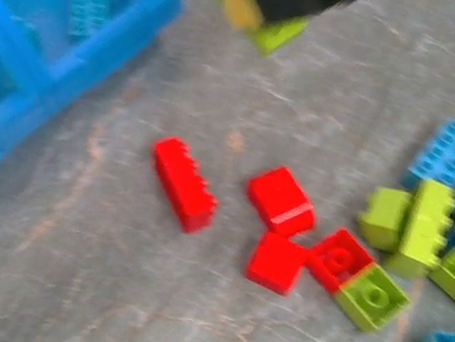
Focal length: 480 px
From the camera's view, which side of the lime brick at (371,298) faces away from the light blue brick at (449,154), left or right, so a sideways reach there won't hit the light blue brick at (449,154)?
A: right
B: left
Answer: B
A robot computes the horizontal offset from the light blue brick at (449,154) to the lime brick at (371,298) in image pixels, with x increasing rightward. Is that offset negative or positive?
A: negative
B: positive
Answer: A
